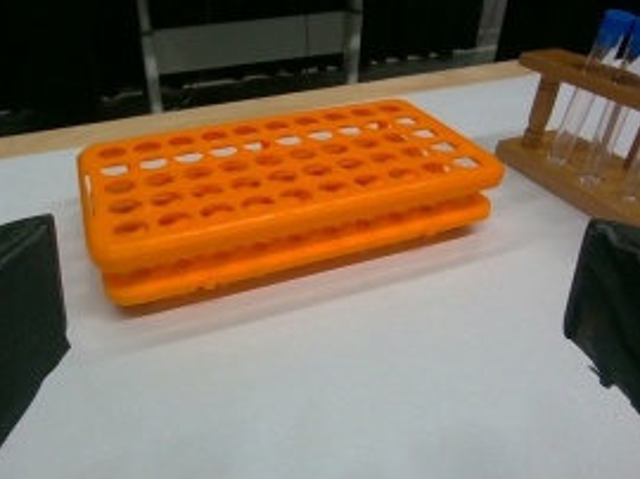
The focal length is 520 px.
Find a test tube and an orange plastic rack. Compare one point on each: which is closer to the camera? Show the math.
Test tube: at (615, 22), depth ≈ 31.5 cm
Orange plastic rack: at (228, 202), depth ≈ 27.9 cm
Depths: 27.9 < 31.5
Closer: orange plastic rack
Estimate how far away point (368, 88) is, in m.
0.617
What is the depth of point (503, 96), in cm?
53.8
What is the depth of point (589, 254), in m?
0.084
